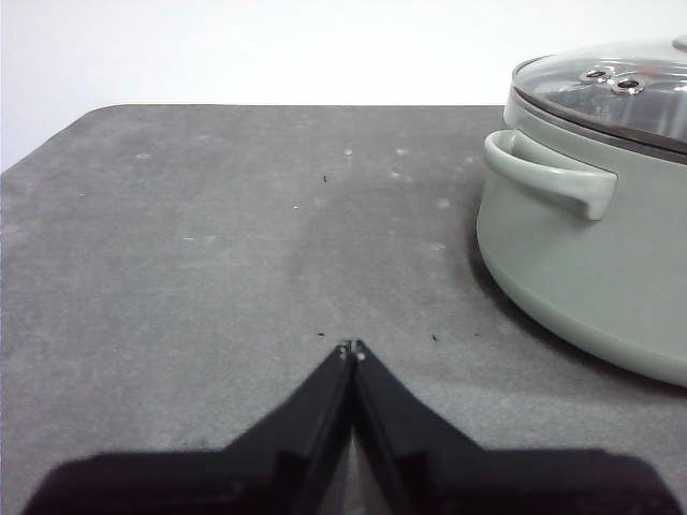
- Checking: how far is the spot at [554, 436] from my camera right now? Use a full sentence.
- Measured from the camera, the spot at [554, 436] is 248 millimeters away.
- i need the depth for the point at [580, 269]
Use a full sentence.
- The camera is separated from the point at [580, 269] by 257 millimeters.
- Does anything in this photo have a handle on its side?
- Yes, it does.
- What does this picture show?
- It shows a pale green pot with a clear lid on a grey surface, with a dark gripper at the bottom.
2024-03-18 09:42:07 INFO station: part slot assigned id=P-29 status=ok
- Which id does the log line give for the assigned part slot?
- The assigned part slot id is P-29.
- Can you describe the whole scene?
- A grey, slightly marked surface fills most of the view, with a plain white background behind it. A pale green pot with a see-through lid sits at the right, partly cut off by the edge of the photo. The dark fingers of a gripper reach in from the bottom.
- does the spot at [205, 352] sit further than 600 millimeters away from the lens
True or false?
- False.
